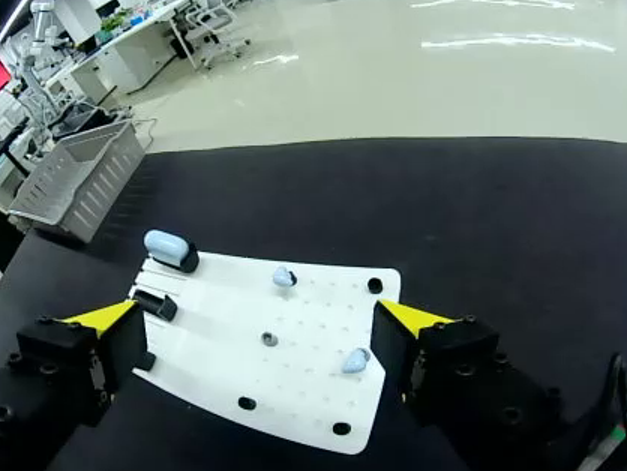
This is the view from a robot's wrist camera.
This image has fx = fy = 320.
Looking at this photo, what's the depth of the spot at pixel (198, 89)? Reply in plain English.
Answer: The camera is 258.2cm from the spot at pixel (198, 89).
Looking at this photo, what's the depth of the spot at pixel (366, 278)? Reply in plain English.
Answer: The camera is 27.9cm from the spot at pixel (366, 278).
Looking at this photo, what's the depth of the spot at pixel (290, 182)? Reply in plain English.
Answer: The camera is 38.2cm from the spot at pixel (290, 182).
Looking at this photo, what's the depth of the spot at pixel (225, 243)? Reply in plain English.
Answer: The camera is 35.3cm from the spot at pixel (225, 243).
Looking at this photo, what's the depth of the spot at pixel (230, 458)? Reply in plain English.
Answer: The camera is 21.4cm from the spot at pixel (230, 458).
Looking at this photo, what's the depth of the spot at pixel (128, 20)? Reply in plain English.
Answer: The camera is 312.5cm from the spot at pixel (128, 20).
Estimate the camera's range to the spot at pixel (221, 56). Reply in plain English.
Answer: Its depth is about 297.4cm.
